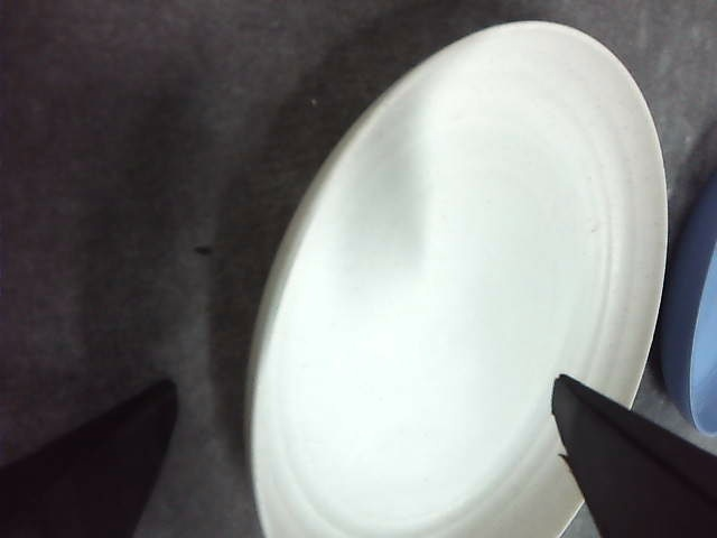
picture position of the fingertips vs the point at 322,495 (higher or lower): higher
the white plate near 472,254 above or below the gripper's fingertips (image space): above
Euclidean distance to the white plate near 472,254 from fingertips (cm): 8.0
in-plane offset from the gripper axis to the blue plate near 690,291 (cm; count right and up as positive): (17.3, -3.7)
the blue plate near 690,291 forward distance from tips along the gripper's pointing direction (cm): 14.8
